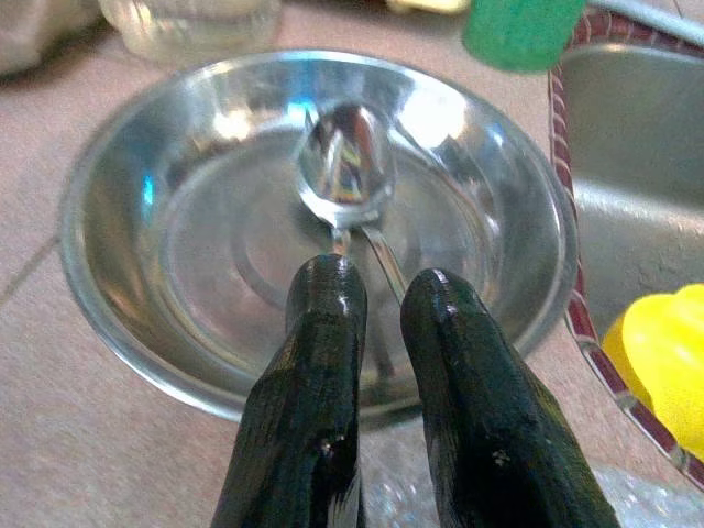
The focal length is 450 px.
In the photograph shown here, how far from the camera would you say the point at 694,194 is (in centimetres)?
39.4

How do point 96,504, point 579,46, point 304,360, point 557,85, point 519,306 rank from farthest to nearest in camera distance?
point 579,46 > point 557,85 > point 519,306 > point 96,504 > point 304,360

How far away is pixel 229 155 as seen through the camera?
0.620ft

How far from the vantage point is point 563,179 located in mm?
207

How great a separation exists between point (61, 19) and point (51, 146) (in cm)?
5.6

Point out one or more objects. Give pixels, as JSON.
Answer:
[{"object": "spoon", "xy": [344, 166]}]

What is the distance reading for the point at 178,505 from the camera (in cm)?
11.6

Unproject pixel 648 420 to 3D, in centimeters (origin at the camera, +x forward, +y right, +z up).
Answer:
(14.1, 9.6, -5.2)

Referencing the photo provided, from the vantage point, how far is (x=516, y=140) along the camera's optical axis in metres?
0.175

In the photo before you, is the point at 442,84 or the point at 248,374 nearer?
the point at 248,374

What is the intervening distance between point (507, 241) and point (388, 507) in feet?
0.350

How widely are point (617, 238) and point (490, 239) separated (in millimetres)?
288

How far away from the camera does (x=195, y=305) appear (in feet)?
0.495

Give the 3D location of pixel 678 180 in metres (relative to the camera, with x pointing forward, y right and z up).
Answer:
(0.388, 0.290, 0.071)

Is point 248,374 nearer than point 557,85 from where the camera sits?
Yes

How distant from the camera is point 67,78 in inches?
8.64

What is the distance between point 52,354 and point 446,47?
0.249 meters

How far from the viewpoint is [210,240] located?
0.551 ft
